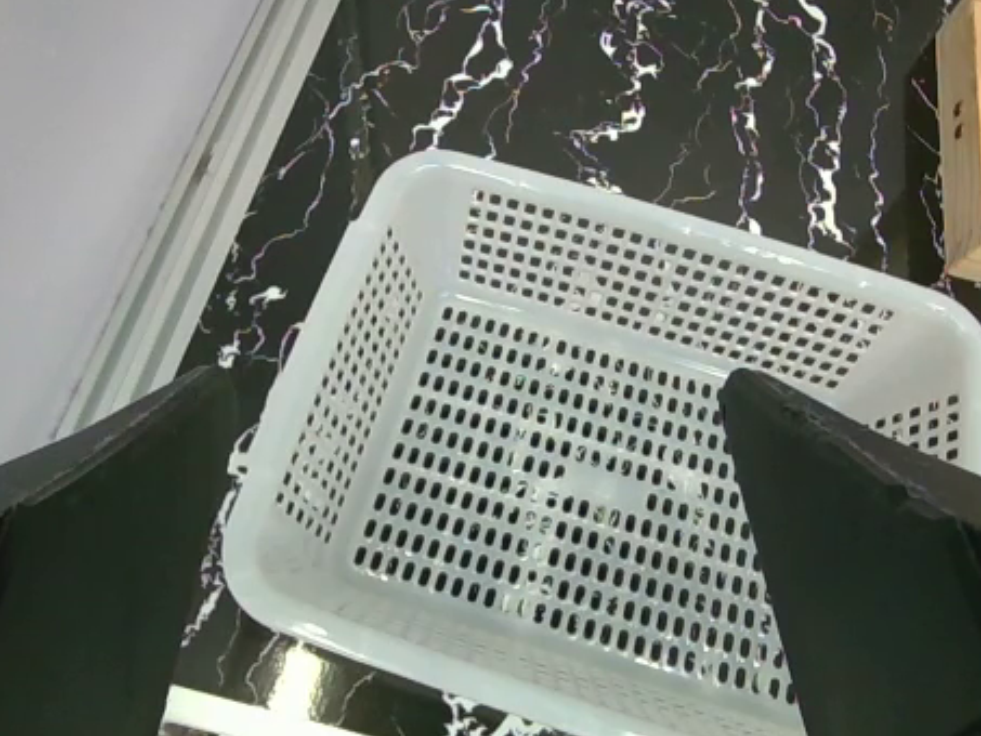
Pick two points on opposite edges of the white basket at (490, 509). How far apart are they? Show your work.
Physical size ~ 26.4 cm
Opposite edges: (539, 720), (708, 224)
Size in pixels = sqrt((708 - 539)**2 + (720 - 224)**2) = 524 px
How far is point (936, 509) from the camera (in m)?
0.084
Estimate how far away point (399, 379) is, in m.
0.516
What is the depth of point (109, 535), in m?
0.097
